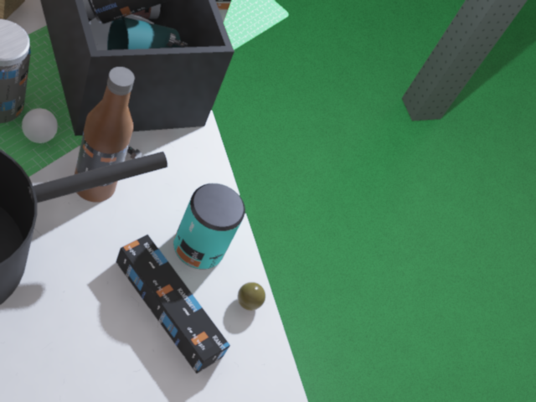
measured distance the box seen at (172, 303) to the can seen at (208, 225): 110 mm
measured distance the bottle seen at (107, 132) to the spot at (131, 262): 171 mm
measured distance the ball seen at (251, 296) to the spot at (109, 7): 445 mm
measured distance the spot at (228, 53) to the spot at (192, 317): 366 mm
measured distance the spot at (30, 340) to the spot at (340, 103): 1714 mm
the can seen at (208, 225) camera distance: 1125 mm
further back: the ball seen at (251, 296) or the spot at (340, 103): The spot at (340, 103)
